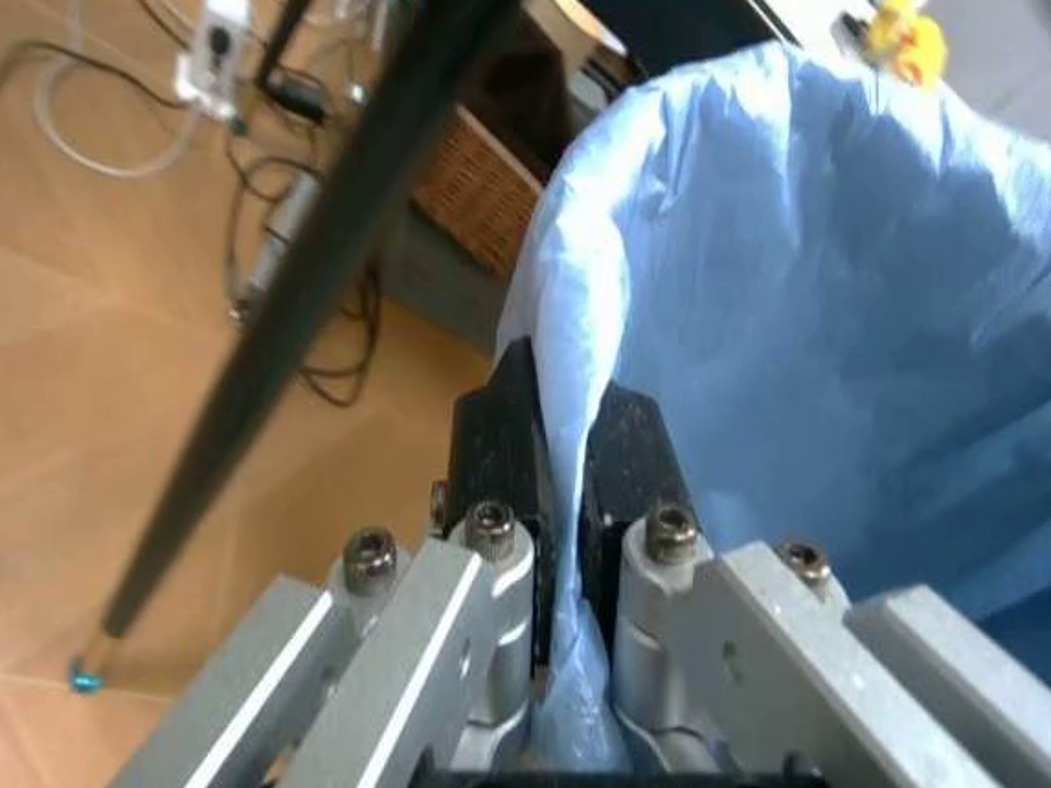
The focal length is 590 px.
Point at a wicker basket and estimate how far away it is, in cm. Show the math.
Pixel: (474, 190)
Edges: (447, 230), (513, 158)
Size in the image = sqrt((513 - 447)^2 + (230 - 158)^2) = 98 px
Actual size ≈ 17.2 cm
Depth = focal length * actual size / size in the image = 590 * 17.2 / 98 = 103.6 cm
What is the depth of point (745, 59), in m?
0.152
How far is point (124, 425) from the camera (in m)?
0.767
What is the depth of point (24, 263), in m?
0.775
